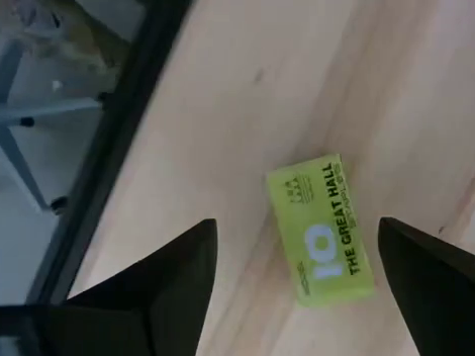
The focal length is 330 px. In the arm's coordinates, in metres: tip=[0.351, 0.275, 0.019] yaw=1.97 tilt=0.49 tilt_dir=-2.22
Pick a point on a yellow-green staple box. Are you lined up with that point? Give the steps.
Yellow-green staple box: at (321, 232)
Spot straight below the gripper: (311, 235)
Error right in the image ≈ 0.004 m
Error up in the image ≈ 0.002 m
Image right, in the arm's axes = (cos(yaw), sin(yaw)) = (cos(1.97), sin(1.97)) = (-0.389, 0.921)
Image up, in the arm's axes = (-sin(yaw), cos(yaw)) = (-0.921, -0.389)
Move = error right · image right + error up · image up = 0.004 · (-0.389, 0.921) + 0.002 · (-0.921, -0.389) = (-0.003, 0.003) m
Goal = tip + move = (0.351, 0.275) + (-0.003, 0.003) = (0.348, 0.278) m
Distance to move = √((-0.003)² + 0.003²) = 0.004 m
Lined up (within 0.02 m)? 0.004 < 0.02, so yes
